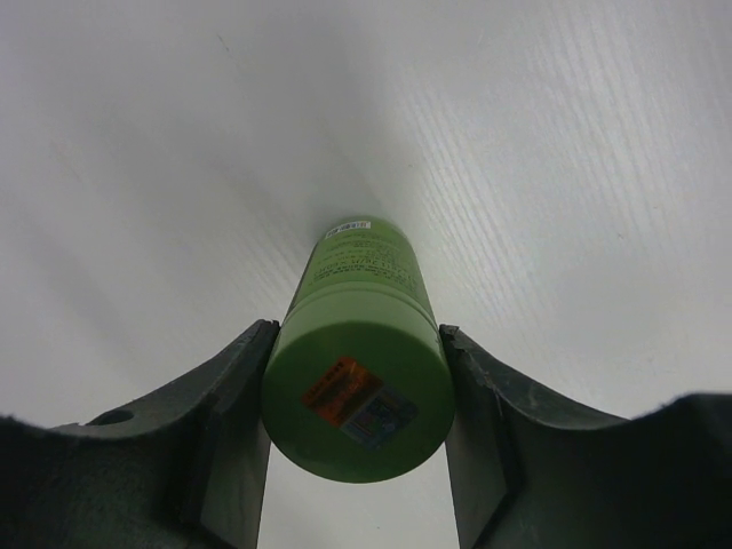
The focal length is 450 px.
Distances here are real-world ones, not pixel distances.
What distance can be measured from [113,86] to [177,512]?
0.178 m

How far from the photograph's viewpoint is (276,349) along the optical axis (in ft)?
0.358

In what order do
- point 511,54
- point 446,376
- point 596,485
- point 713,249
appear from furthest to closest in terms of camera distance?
point 713,249
point 511,54
point 446,376
point 596,485

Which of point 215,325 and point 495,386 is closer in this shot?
point 495,386

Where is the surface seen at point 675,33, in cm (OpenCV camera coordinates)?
(12.2, -9.6, 17.5)

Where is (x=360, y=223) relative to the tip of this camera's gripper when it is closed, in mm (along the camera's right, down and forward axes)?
(1, -41, 41)

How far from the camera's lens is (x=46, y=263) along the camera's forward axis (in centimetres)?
21.0

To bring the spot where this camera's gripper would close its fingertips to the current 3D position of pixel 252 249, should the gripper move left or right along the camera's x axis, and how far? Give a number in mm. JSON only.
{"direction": "left", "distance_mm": 50}

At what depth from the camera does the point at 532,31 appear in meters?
0.175

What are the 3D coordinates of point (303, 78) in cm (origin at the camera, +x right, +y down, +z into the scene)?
(-2.6, -8.1, 18.2)

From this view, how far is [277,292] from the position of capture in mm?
215

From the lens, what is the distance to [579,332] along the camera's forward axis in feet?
0.728

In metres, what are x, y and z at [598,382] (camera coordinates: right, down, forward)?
(0.121, 0.055, 0.232)

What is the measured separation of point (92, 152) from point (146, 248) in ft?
0.153

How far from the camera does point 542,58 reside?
0.585 feet

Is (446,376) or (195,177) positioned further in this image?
(195,177)

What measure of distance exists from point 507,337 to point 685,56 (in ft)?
0.458

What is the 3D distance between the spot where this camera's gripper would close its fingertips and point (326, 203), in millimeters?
73

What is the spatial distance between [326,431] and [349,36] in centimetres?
14.8

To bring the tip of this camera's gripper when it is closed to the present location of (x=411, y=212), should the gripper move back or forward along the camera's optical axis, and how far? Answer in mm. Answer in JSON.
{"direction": "forward", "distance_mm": 52}

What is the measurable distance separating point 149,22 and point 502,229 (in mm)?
169

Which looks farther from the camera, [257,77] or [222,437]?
[257,77]

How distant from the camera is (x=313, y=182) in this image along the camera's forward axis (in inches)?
7.73

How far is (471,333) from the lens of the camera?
22.2 centimetres

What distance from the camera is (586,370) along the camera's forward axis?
0.753 ft

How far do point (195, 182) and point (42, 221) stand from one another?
7.5 centimetres

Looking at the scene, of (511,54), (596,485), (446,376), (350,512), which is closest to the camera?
(596,485)
